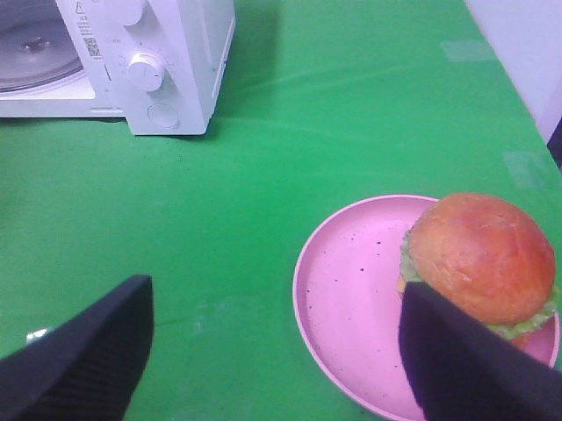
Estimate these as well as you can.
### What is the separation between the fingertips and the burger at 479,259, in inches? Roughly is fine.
approx. 9in

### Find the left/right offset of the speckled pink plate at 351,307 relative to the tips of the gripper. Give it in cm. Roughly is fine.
right: 7cm

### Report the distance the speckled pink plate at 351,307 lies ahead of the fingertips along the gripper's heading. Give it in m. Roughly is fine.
approx. 0.22m

